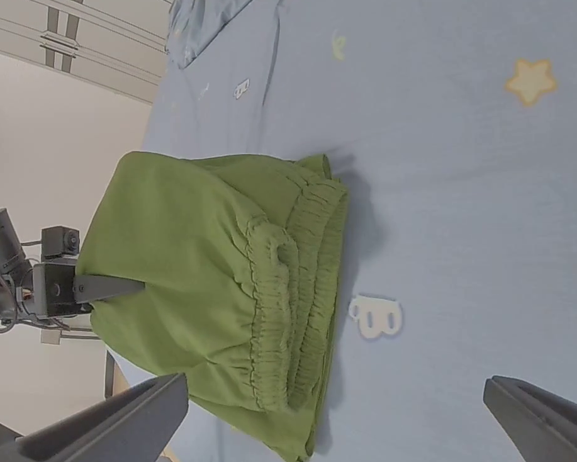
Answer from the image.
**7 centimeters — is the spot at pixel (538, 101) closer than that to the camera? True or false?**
False.

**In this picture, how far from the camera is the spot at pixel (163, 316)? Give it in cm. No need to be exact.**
~28 centimeters.

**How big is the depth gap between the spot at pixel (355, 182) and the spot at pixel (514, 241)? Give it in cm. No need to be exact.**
~11 centimeters.

